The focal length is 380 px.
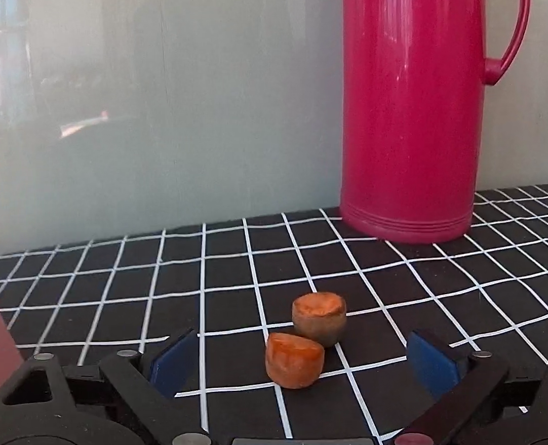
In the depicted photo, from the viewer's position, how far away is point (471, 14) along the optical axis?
241 mm

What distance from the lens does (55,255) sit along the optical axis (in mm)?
323

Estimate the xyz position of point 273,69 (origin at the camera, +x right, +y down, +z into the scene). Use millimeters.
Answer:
(-3, -150, 351)

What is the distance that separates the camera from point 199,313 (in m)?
0.239

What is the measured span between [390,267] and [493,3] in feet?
1.154

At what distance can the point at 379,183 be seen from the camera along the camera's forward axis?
30.7 centimetres

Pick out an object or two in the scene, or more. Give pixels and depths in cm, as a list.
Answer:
- crimson plastic thermos (410, 95): 27.0 cm

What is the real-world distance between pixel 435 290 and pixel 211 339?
153 mm

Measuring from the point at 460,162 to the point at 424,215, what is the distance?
0.056m

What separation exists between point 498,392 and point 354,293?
175 mm

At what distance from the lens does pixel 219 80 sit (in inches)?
13.73

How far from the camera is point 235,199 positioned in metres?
0.397

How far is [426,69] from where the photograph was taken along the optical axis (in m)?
0.260

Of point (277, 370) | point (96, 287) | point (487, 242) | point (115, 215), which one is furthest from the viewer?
point (115, 215)

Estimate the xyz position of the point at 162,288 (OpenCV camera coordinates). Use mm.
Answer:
(-82, 48, 268)

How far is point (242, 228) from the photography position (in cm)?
35.2

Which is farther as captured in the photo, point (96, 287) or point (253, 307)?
point (96, 287)

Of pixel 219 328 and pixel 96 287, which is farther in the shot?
pixel 96 287
